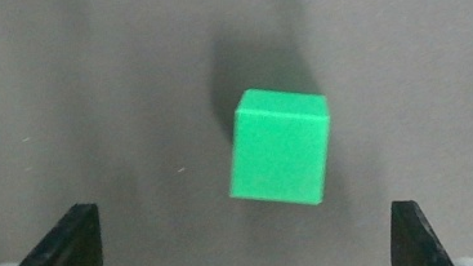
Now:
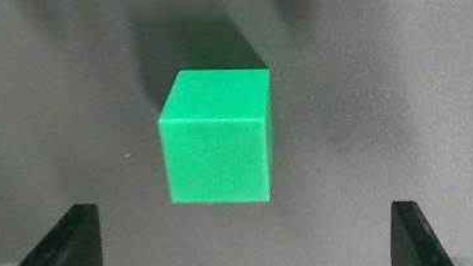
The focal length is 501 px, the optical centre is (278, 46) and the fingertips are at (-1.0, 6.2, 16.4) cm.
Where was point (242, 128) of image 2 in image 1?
[308, 125]
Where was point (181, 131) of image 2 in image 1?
[254, 123]
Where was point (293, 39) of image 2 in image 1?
[347, 70]
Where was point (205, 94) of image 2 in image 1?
[275, 100]
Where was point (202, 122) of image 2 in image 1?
[275, 116]
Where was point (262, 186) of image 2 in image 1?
[316, 185]
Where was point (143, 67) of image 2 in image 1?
[216, 83]
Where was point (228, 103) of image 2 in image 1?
[296, 106]
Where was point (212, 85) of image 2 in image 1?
[278, 97]
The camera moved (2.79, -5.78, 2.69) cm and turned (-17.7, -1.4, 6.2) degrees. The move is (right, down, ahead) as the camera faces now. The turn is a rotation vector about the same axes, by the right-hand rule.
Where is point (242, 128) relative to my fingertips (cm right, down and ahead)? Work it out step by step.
Match in image 1: (308, 125)
Lens distortion: small
Without the rotation = (308, 125) rotated by (17.7, 1.4, -6.2) degrees = (320, -35)
Parallax in y = -35 - 128 = -163 px
Pixels from centre = -35 - 46 = -81 px
Depth = (focal length × move down - pixels from centre × move ahead) / parallax = (501 × (-5.78) - (-81) × 2.69) / (-163) = (-2895.78 - (-217.89)) / (-163) = -2677.89 / (-163) = 16.4 cm
Right of the camera = (x - centre x) × depth / focal length = (242 - 278) × 16.4 / 501 = -1.2 cm
Down from the camera = (y - centre y) × depth / focal length = (128 - 46) × 16.4 / 501 = 2.7 cm
From the fingertips = (right, down, depth) - fingertips = (-1.2, 2.7, 16.4) - (-1.0, 6.2, 16.4) = (-0.2, -3.5, 0.0) cm
If I closed now, would that point be between the fingertips? no
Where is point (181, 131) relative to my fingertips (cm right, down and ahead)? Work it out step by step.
Match in image 1: (254, 123)
Lens distortion: small
Without the rotation = (254, 123) rotated by (17.7, 1.4, -6.2) degrees = (266, -31)
Parallax in y = -31 - 131 = -162 px
Pixels from centre = -31 - 46 = -77 px
Depth = (focal length × move down - pixels from centre × move ahead) / parallax = (501 × (-5.78) - (-77) × 2.69) / (-162) = (-2895.78 - (-207.13)) / (-162) = -2688.65 / (-162) = 16.6 cm
Right of the camera = (x - centre x) × depth / focal length = (181 - 278) × 16.6 / 501 = -3.2 cm
Down from the camera = (y - centre y) × depth / focal length = (131 - 46) × 16.6 / 501 = 2.8 cm
From the fingertips = (right, down, depth) - fingertips = (-3.2, 2.8, 16.6) - (-1.0, 6.2, 16.4) = (-2.2, -3.4, 0.2) cm
If I closed now, would that point be between the fingertips? no
